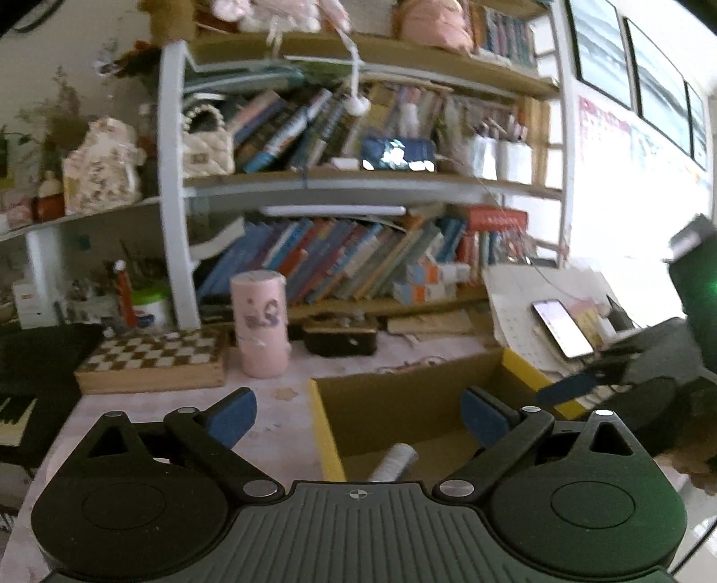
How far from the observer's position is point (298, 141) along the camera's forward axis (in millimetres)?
633

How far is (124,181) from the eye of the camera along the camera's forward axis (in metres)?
0.465

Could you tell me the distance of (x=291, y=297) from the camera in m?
0.729

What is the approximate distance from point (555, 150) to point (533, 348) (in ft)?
1.931

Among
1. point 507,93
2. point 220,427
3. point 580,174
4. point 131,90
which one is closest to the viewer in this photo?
point 220,427

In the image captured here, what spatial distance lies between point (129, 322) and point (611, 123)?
195.5cm

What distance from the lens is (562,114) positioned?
2.196 feet

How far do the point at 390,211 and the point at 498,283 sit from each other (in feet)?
0.931

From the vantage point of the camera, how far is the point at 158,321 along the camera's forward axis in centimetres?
63.5

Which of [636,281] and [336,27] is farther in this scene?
[636,281]

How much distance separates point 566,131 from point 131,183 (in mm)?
1018

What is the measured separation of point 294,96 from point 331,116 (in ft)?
0.308

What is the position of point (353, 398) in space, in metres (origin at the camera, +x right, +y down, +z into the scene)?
(-0.007, 0.091, 0.337)

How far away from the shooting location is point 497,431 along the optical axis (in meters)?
0.100

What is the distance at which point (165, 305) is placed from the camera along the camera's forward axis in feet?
2.145

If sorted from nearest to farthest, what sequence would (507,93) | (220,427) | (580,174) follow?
(220,427) < (507,93) < (580,174)

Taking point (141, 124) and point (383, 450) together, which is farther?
point (141, 124)

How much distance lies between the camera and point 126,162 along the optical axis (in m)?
0.455

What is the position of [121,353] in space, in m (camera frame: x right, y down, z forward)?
(-0.431, 0.079, 0.491)

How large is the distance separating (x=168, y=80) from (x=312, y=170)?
0.340 meters

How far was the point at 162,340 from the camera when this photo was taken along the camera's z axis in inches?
21.45

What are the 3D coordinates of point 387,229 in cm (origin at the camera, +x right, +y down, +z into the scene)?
(6.2, -18.0, 74.0)

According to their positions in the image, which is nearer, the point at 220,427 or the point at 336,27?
the point at 220,427
